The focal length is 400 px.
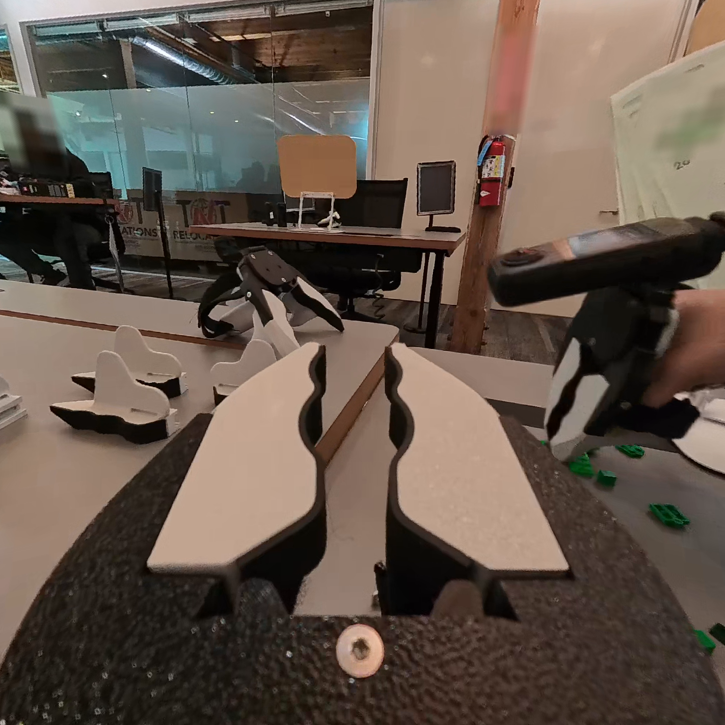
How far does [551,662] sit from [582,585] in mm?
17

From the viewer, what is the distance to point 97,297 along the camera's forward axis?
66.5 cm

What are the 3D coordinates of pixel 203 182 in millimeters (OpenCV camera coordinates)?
(-1666, -1891, 4191)

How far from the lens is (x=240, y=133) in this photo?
3.902 m

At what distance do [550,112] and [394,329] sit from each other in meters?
3.534

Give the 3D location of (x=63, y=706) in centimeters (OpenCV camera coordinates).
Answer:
(-3.6, 4.1, 4.5)

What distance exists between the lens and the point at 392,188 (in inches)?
99.04

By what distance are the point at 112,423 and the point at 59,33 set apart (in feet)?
18.983

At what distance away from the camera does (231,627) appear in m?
0.050

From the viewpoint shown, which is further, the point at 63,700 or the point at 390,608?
the point at 390,608

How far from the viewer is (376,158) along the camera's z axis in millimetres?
3603

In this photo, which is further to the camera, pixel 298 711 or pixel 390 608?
pixel 390 608

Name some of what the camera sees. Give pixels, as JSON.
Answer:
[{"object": "instruction booklet", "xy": [720, 149]}]

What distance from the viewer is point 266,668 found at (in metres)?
0.046

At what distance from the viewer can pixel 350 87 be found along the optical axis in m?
3.513

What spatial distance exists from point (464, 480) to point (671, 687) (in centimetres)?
3.8

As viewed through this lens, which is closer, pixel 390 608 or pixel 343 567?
pixel 390 608

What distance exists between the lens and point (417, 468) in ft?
0.264
